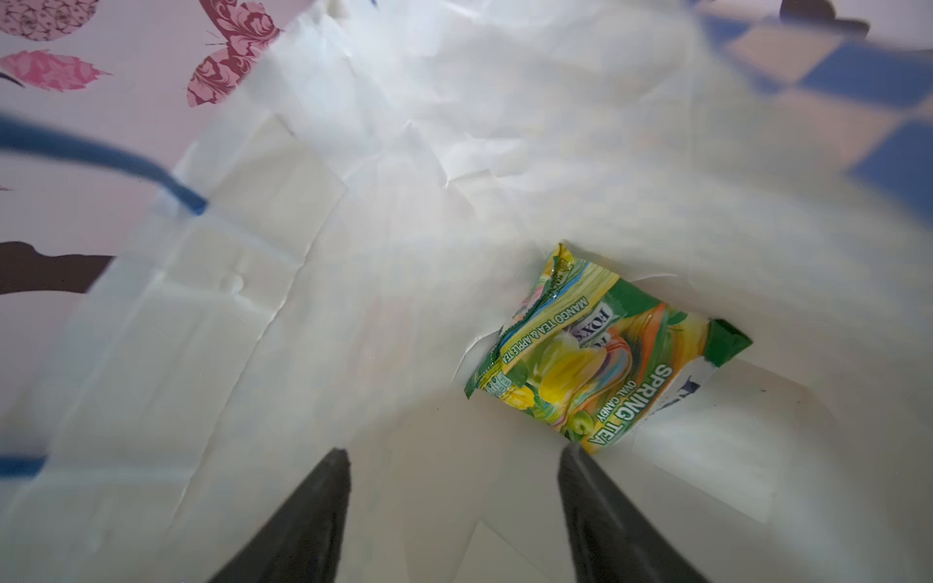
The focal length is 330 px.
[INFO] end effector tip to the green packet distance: 13.8 centimeters
